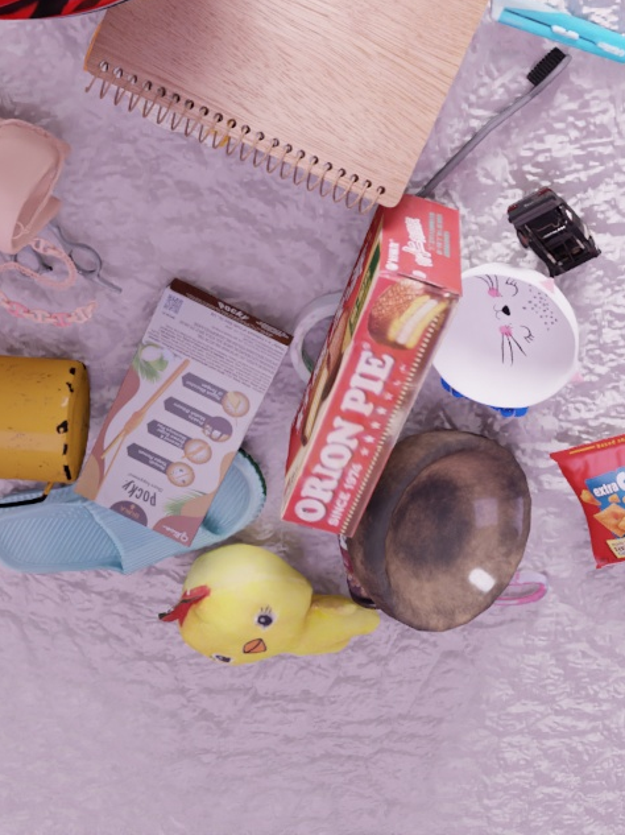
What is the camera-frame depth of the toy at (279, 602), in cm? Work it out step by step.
Edges: (192, 562), (343, 649)
Actual size across the view ≈ 15.6 cm
Size in pixels = √((343 - 192)² + (649 - 562)²) = 174 px
Focal length ≈ 1210 px
Distance = focal length · actual size / size in pixels = 1210 · 15.6 / 174 = 108.5 cm
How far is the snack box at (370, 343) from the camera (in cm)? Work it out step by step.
Edges: (439, 203), (307, 527)
Actual size across the view ≈ 25.2 cm
Size in pixels = √((439 - 307)² + (527 - 203)²) = 350 px
Distance = focal length · actual size / size in pixels = 1210 · 25.2 / 350 = 87.1 cm
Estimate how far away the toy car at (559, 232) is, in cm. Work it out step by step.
Edges: (527, 194), (573, 269)
Actual size across the view ≈ 6.2 cm
Size in pixels = √((573 - 527)² + (269 - 194)²) = 88 px
Distance = focal length · actual size / size in pixels = 1210 · 6.2 / 88 = 85.2 cm
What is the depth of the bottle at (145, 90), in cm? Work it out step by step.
Edges: (87, 49), (227, 151)
Actual size across the view ≈ 11.2 cm
Size in pixels = √((227 - 87)² + (151 - 49)²) = 173 px
Distance = focal length · actual size / size in pixels = 1210 · 11.2 / 173 = 78.3 cm
